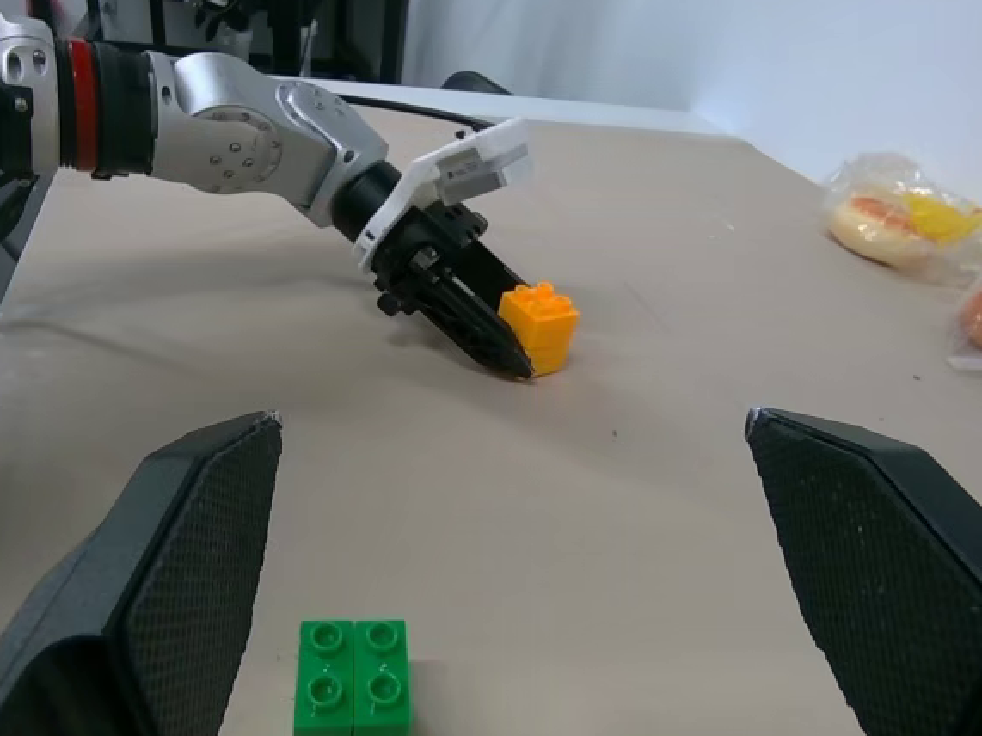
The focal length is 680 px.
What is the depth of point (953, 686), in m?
0.062
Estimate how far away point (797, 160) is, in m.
0.792
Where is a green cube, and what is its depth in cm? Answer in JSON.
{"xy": [346, 688], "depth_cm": 18.4}
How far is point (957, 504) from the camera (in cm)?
6.9
